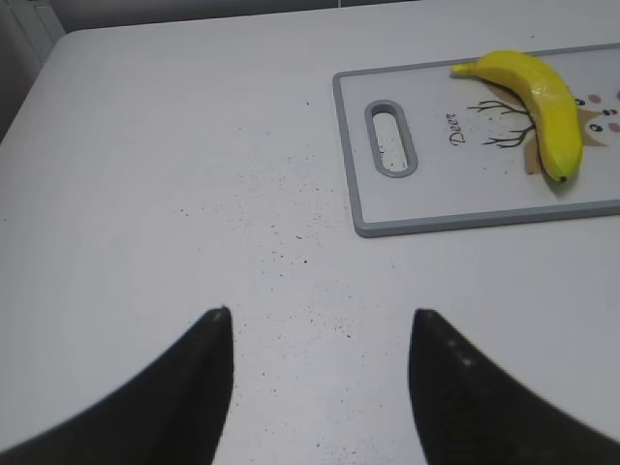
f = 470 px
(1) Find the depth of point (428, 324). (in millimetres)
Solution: 108 millimetres
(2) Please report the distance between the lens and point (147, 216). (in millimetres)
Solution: 438 millimetres
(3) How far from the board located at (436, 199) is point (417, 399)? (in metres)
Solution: 0.324 metres
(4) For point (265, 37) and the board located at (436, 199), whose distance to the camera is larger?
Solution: point (265, 37)
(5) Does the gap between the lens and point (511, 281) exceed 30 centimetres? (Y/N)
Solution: Y
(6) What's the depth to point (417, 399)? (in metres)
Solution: 0.112 metres
